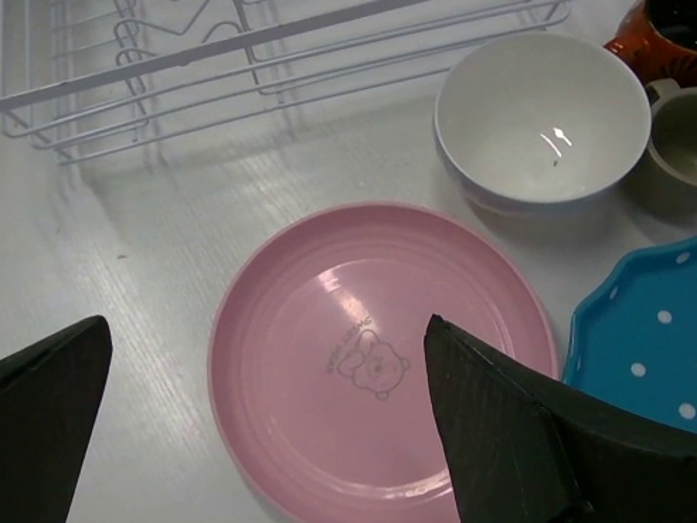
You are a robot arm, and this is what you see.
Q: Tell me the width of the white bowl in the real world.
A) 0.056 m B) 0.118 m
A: B)
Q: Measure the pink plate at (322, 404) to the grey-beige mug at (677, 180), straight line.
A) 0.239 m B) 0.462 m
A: A)
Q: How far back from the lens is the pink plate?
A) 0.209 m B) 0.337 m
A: B)
